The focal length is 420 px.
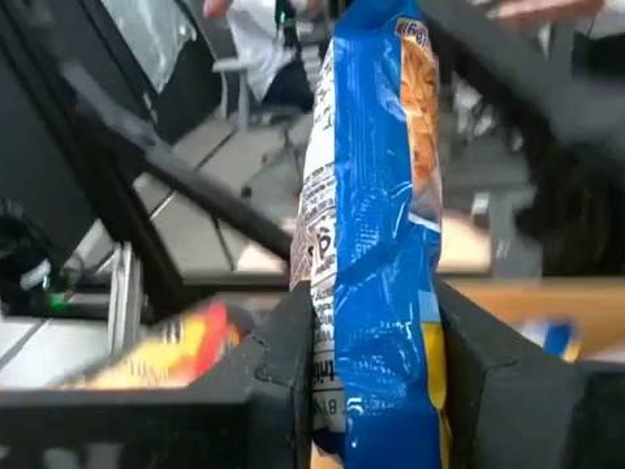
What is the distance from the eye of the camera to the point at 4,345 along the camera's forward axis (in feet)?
6.145

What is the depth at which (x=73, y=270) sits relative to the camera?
0.557 metres

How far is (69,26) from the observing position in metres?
2.538

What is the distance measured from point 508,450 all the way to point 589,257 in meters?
0.250

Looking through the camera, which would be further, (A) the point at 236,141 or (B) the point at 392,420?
(A) the point at 236,141

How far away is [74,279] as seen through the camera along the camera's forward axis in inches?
21.55

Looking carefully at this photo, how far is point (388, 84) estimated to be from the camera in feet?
0.317

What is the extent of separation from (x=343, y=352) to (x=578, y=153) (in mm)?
219

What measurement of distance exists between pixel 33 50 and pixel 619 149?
0.372m

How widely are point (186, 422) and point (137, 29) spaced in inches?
141.52

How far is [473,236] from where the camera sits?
42.6 centimetres

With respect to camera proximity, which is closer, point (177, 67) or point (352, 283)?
point (352, 283)

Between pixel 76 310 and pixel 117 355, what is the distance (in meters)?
0.297

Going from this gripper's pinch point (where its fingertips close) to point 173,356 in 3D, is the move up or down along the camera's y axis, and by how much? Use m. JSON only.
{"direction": "down", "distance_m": 0.052}

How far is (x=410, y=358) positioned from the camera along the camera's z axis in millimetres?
75

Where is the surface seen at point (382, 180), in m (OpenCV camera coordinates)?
(0.015, -0.011, 0.089)

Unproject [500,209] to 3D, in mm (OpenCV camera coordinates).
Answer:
(188, -25, 421)

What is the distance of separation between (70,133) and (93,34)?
2.941m

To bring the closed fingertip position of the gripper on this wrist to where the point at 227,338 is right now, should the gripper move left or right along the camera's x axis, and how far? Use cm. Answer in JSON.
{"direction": "left", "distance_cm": 6.5}

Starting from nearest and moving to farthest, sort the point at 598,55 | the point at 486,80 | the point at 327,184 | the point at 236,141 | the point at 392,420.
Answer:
the point at 392,420 < the point at 327,184 < the point at 486,80 < the point at 598,55 < the point at 236,141

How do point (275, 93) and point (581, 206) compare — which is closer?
point (581, 206)

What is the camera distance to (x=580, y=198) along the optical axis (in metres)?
0.241

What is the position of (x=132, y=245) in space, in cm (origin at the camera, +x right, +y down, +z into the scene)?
(-16.0, 1.0, 37.3)

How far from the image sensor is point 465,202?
46.9cm

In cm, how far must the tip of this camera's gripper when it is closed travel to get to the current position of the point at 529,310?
18.4

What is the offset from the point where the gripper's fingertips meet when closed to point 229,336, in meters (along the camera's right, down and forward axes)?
(-0.064, 0.047, 0.164)

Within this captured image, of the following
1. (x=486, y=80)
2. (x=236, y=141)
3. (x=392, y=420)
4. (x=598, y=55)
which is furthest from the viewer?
(x=236, y=141)
